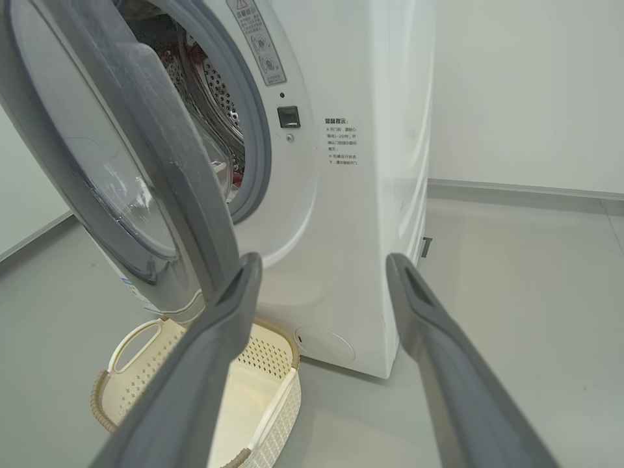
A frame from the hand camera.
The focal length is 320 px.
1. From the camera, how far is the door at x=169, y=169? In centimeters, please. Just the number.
19.5
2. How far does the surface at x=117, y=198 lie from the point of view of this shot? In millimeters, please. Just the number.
497
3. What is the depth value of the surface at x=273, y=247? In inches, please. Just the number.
17.6
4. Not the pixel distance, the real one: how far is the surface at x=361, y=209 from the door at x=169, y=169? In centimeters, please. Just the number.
20.4
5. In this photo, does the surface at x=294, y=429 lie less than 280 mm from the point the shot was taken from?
No.
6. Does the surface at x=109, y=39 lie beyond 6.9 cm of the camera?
Yes.
